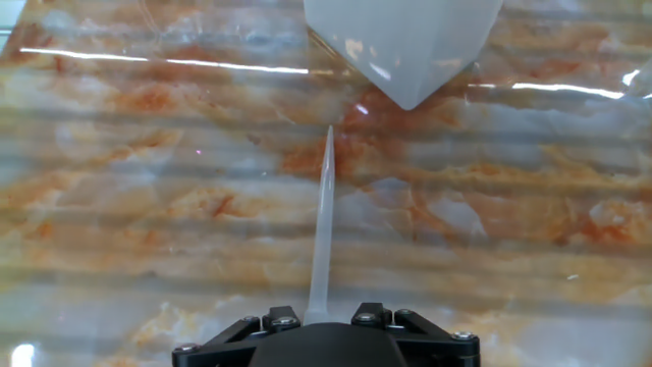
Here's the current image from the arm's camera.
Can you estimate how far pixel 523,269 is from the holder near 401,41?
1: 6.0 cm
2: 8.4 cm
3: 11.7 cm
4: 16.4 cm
4

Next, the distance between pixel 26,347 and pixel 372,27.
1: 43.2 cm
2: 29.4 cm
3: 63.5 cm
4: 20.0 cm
2

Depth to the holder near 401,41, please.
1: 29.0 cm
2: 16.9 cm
1

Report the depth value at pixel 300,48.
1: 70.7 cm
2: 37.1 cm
2

